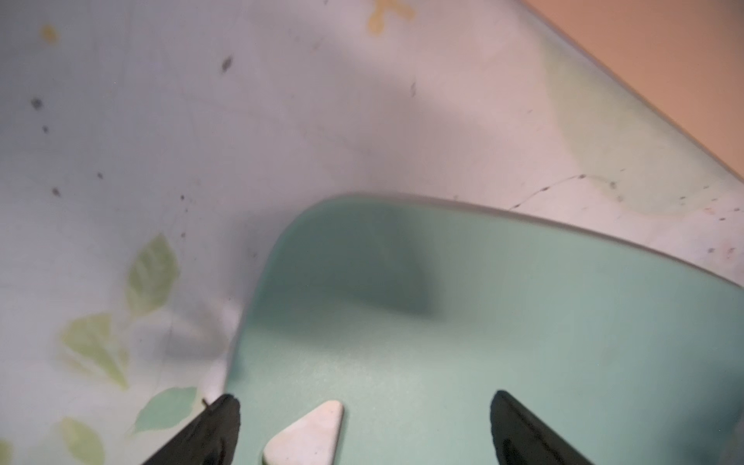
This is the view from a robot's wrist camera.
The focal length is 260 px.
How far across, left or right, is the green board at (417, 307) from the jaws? Right by 0.9 in.
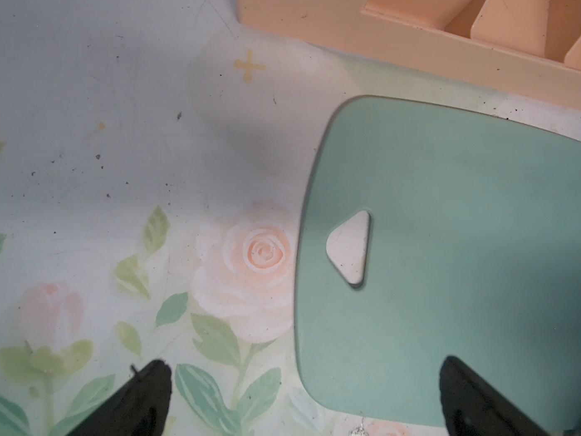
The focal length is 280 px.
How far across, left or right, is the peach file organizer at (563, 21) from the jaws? Right by 7.8 in.
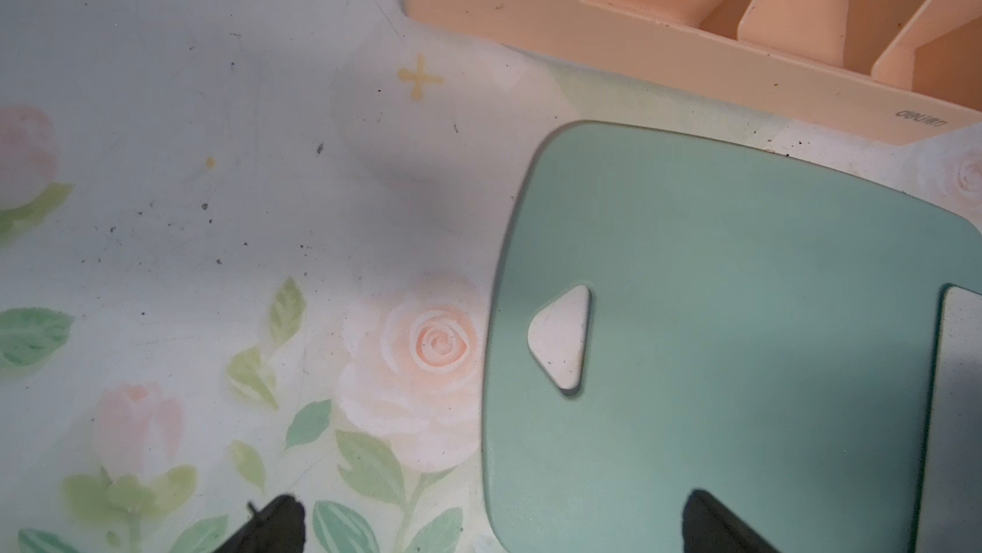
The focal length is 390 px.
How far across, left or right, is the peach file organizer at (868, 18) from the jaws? Right by 8.0 in.
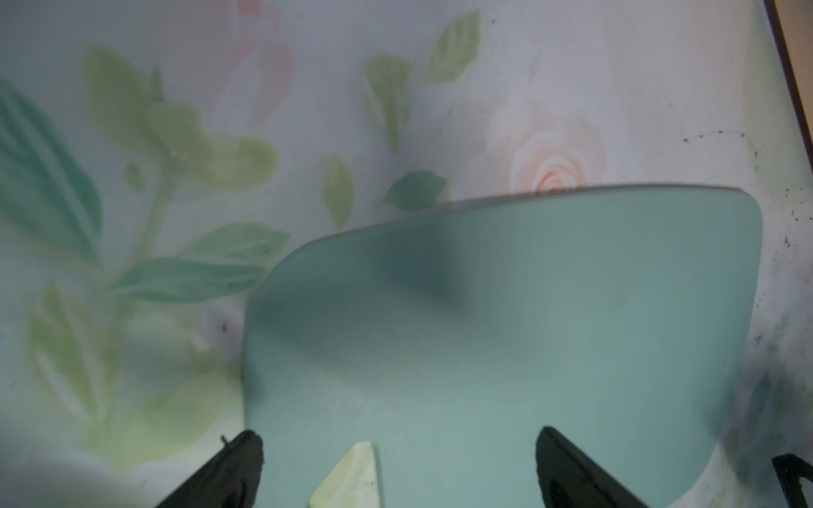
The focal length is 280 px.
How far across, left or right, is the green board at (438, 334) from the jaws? Right by 0.7 in.
